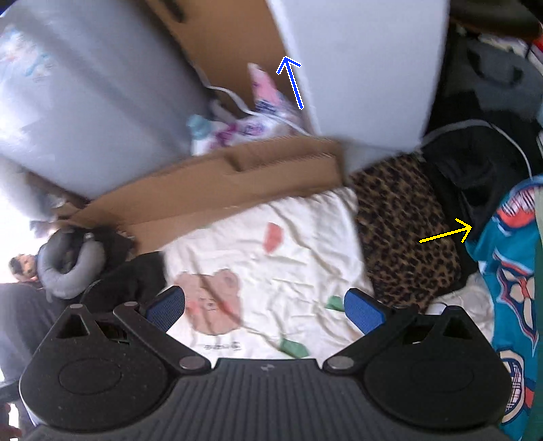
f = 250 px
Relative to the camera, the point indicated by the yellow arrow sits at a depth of 16 inches.
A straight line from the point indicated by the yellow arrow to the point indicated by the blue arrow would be 21 inches long.
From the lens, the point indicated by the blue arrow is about 18 inches away.
